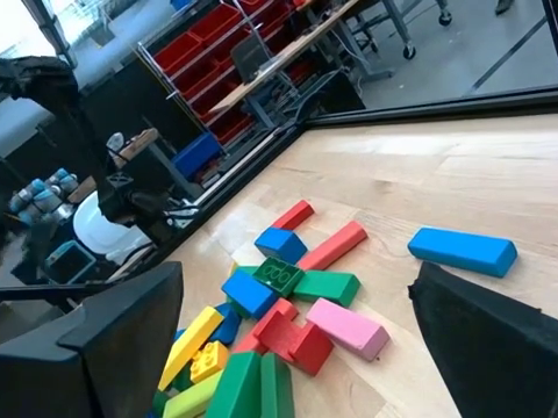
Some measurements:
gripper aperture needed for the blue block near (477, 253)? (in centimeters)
2.6 cm
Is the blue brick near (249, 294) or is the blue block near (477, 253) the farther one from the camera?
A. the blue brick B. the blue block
A
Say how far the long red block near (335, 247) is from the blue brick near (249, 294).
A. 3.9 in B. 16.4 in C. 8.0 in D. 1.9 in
A
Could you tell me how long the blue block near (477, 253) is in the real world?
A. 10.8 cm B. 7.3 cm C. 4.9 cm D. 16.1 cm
B
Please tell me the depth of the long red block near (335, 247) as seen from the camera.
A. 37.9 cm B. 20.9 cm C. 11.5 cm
A
